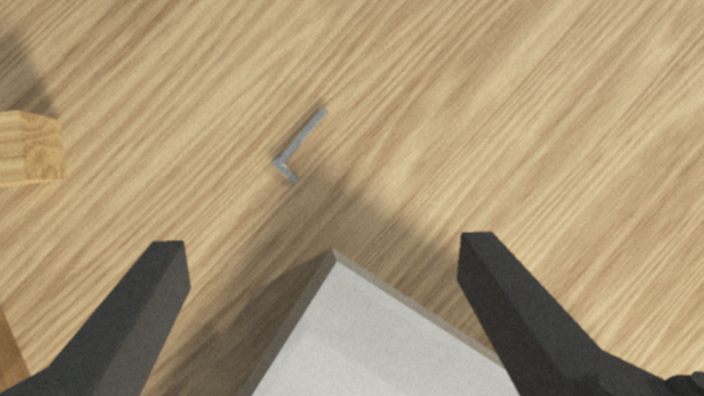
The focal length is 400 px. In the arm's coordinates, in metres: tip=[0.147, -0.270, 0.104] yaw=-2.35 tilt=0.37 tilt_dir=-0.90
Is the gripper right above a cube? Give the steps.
Cube: at (5, 150)
Where the gripper would land: (315, 227)
Gap right in the image ≈ -0.128 m
Gap up in the image ≈ 0.040 m
Image right, in the arm's axes = (cos(yaw), sin(yaw)) = (cos(-2.35), sin(-2.35)) = (-0.703, -0.711)
Image up, in the arm's axes = (-sin(yaw), cos(yaw)) = (0.711, -0.703)
Move = gap right × image right + gap up × image up = -0.128 × (-0.703, -0.711) + 0.040 × (0.711, -0.703) = (0.118, 0.063) m
Target = tip + move = (0.147, -0.270) + (0.118, 0.063) = (0.265, -0.207) m
Length of the move = √(0.118² + 0.063²) = 0.134 m
Lined up (within 0.02 m)? 0.134 ≥ 0.02, so no
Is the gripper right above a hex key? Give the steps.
Hex key: at (296, 144)
Where the gripper would land: (315, 227)
Gap right in the image ≈ -0.008 m
Gap up in the image ≈ 0.041 m
Image right, in the arm's axes = (cos(yaw), sin(yaw)) = (cos(-2.35), sin(-2.35)) = (-0.703, -0.711)
Image up, in the arm's axes = (-sin(yaw), cos(yaw)) = (0.711, -0.703)
Move = gap right × image right + gap up × image up = -0.008 × (-0.703, -0.711) + 0.041 × (0.711, -0.703) = (0.035, -0.023) m
Target = tip + move = (0.147, -0.270) + (0.035, -0.023) = (0.182, -0.293) m
Length of the move = √(0.035² + (-0.023)²) = 0.042 m
Lined up (within 0.02 m)? 0.042 ≥ 0.02, so no
